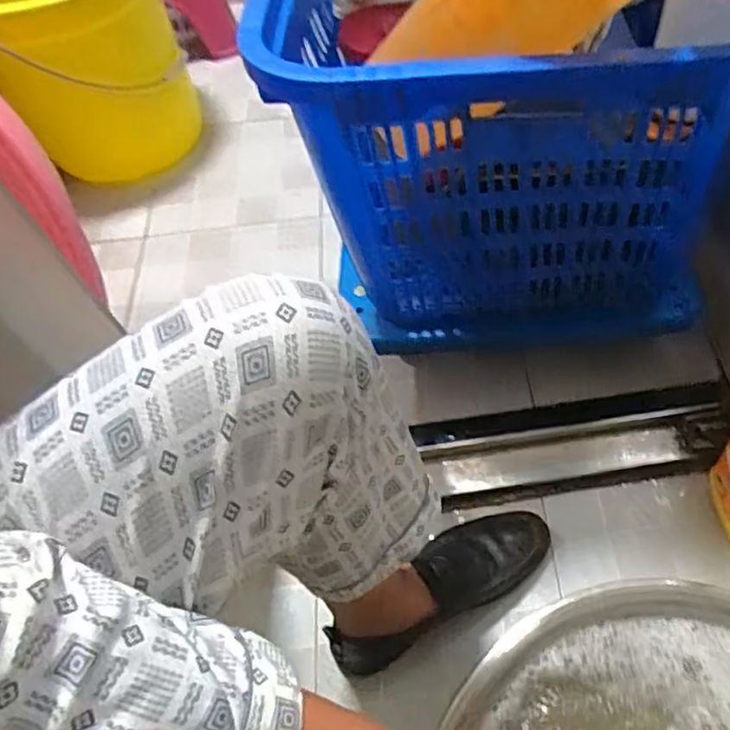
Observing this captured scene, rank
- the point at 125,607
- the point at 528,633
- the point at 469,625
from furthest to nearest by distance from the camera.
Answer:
the point at 469,625
the point at 528,633
the point at 125,607

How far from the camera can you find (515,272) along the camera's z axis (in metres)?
0.713

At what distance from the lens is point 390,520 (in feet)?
1.883

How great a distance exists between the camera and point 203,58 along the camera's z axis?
1.462 metres

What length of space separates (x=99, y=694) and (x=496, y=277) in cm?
53.8

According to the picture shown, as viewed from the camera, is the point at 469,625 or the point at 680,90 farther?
the point at 469,625

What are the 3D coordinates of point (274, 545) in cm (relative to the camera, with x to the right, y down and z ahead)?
(-5.4, 12.4, 45.3)

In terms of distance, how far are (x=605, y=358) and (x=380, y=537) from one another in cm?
43.9

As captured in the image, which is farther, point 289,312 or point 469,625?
point 469,625

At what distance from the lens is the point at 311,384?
0.397 metres

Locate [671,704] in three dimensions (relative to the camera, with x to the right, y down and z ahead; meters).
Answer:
(0.289, 0.322, 0.541)

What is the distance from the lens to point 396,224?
68.4 centimetres

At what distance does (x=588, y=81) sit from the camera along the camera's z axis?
19.23 inches

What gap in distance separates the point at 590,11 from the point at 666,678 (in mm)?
583

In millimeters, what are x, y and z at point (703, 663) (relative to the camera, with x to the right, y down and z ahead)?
(328, 291, 552)

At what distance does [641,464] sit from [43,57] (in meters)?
1.047

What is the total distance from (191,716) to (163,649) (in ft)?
0.129

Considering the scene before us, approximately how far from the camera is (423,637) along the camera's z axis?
2.473 feet

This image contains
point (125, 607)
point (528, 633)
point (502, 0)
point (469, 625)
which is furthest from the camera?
point (469, 625)

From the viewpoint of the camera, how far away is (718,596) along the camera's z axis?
559 mm

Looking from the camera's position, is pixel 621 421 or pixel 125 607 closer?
pixel 125 607

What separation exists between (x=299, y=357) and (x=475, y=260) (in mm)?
372

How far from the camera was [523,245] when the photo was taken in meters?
0.685
